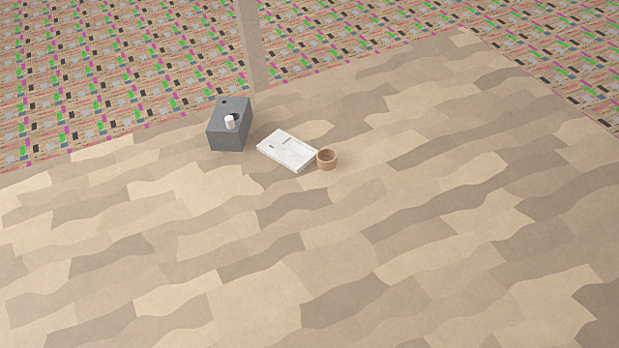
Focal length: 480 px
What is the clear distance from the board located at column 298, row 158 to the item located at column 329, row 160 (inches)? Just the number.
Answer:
0.4
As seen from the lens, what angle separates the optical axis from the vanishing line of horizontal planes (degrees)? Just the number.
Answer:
46
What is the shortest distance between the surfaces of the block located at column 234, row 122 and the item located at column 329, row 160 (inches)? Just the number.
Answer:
7.0
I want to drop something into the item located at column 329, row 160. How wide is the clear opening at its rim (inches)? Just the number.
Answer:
1.5
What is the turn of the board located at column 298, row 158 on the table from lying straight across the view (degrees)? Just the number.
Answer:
42
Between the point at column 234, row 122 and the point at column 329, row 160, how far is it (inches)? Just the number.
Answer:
9.1
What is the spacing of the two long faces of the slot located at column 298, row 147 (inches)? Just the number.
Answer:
1.1
